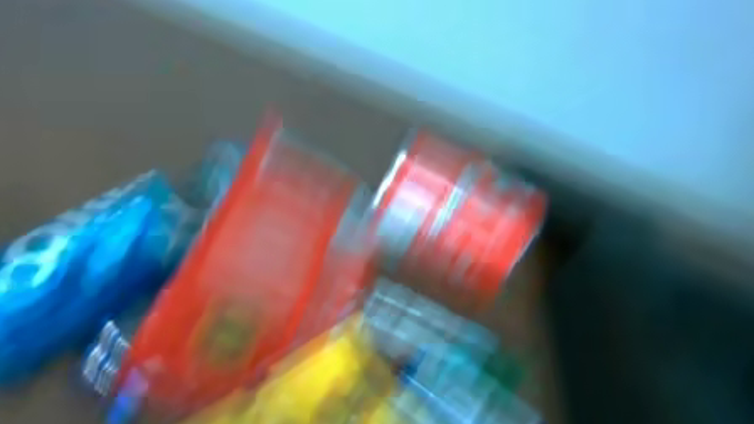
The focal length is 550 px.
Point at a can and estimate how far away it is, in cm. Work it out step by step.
Location: (458, 212)
Opposite edges: (385, 181), (521, 255)
Size in the image = sqrt((521 - 385)^2 + (255 - 181)^2) = 155 px
True size ≈ 9.9 cm
Depth = focal length * true size / size in the image = 550 * 9.9 / 155 = 35.1 cm
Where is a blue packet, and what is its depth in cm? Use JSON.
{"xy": [21, 308], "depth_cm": 22.5}
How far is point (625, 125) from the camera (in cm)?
63.5
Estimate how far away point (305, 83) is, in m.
0.54
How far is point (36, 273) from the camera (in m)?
0.23
